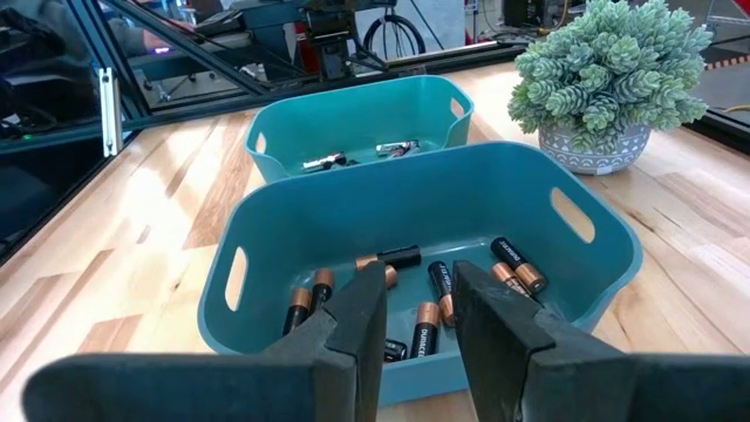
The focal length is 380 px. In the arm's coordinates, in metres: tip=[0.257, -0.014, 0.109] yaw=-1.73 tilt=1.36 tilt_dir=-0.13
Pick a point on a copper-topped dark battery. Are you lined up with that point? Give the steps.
Copper-topped dark battery: pixel (506, 252)
Spot straight below the gripper: below the image
Gap right in the image ≈ 0.065 m
Gap up in the image ≈ 0.127 m
Image right, in the arm's axes = (cos(yaw), sin(yaw)) = (cos(-1.73), sin(-1.73)) = (-0.159, -0.987)
Image up, in the arm's axes = (-sin(yaw), cos(yaw)) = (0.987, -0.159)
Move = gap right × image right + gap up × image up = 0.065 × (-0.159, -0.987) + 0.127 × (0.987, -0.159) = (0.115, -0.084) m
Goal = tip + move = (0.257, -0.014) + (0.115, -0.084) = (0.372, -0.098) m
Length of the move = √(0.115² + (-0.084)²) = 0.142 m
Lined up (within 0.02 m)? 0.142 ≥ 0.02, so no
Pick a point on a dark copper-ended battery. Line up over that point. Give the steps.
Dark copper-ended battery: pixel (428, 312)
Spot straight below the gripper: below the image
Gap right in the image ≈ 0.005 m
Gap up in the image ≈ 0.082 m
Image right, in the arm's axes = (cos(yaw), sin(yaw)) = (cos(-1.73), sin(-1.73)) = (-0.159, -0.987)
Image up, in the arm's axes = (-sin(yaw), cos(yaw)) = (0.987, -0.159)
Move = gap right × image right + gap up × image up = 0.005 × (-0.159, -0.987) + 0.082 × (0.987, -0.159) = (0.080, -0.018) m
Goal = tip + move = (0.257, -0.014) + (0.080, -0.018) = (0.337, -0.032) m
Length of the move = √(0.080² + (-0.018)²) = 0.082 m
Lined up before moving (within 0.02 m)? 0.082 ≥ 0.02, so no
